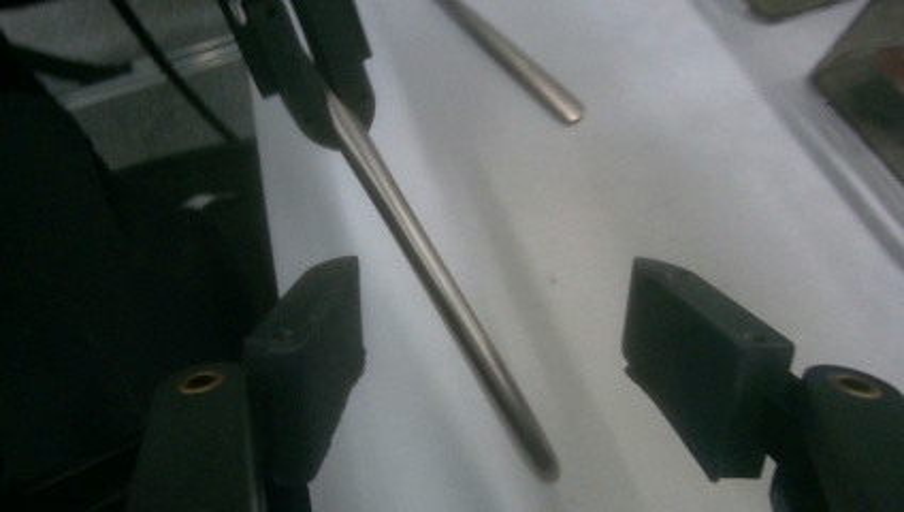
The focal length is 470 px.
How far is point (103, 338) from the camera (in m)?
0.201
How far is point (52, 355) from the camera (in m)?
0.194
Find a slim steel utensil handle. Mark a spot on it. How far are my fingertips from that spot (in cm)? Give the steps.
Where the fingertips would meet: pixel (488, 283), depth ≈ 11.2 cm
Slim steel utensil handle: pixel (359, 150), depth ≈ 12.3 cm
Forward = object depth - fingertip depth = 12.3 - 11.2 = 1.1 cm
Right of the fingertips ≈ -3.3 cm
Down from the fingertips ≈ -3.5 cm
Total distance = √(forward² + right² + down²) = √(1.1² + (-3.3)² + (-3.5)²) = 4.9 cm
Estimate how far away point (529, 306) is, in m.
0.183
